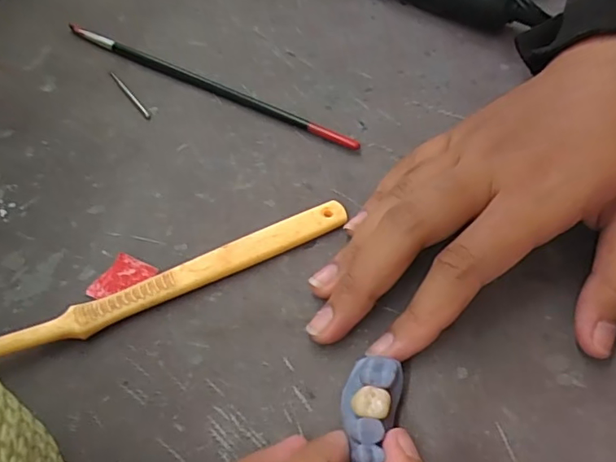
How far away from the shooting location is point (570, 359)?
7.03 inches

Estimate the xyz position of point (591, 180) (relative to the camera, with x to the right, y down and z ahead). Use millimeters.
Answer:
(94, -17, 168)

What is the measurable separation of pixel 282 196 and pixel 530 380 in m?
0.12

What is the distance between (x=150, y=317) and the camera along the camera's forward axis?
18.1cm

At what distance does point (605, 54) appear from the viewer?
0.19 m

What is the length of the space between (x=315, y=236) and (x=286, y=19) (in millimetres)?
151

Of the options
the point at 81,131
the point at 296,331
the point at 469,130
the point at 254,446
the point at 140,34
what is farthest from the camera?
the point at 140,34

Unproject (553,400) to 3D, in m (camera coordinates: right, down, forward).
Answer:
(0.082, 0.057, 0.170)

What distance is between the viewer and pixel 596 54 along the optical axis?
0.646ft

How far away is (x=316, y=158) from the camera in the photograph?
0.748 ft

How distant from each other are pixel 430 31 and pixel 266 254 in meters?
0.17

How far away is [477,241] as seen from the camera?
0.546 ft

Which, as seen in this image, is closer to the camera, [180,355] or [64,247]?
[180,355]

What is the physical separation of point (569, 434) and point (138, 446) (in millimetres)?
137

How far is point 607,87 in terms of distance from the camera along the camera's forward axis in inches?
7.32

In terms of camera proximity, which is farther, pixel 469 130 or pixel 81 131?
pixel 81 131

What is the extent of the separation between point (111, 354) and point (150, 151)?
94mm

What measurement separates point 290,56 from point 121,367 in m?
0.18

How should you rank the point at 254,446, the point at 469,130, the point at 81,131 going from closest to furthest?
1. the point at 254,446
2. the point at 469,130
3. the point at 81,131

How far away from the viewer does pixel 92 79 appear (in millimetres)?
253

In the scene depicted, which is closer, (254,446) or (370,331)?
(254,446)

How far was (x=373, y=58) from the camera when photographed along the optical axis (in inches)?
10.64

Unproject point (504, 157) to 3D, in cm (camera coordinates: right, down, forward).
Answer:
(7.1, -2.6, 18.2)
